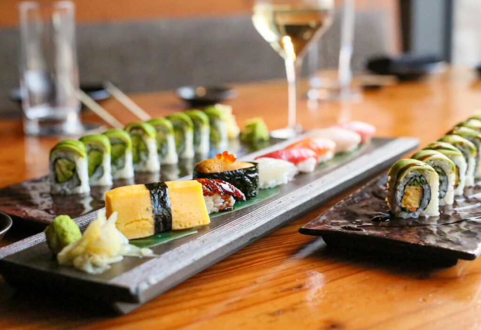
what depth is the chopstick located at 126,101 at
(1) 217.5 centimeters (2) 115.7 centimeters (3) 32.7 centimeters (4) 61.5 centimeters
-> 2
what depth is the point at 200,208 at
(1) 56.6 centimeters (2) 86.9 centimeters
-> 1
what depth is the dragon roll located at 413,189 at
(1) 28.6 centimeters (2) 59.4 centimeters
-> 2
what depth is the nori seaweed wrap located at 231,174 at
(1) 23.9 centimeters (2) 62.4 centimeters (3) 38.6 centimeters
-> 2
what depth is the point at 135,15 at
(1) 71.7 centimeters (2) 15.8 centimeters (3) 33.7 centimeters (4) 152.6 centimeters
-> 4
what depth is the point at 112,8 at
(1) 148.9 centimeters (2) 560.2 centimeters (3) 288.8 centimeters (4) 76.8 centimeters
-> 1
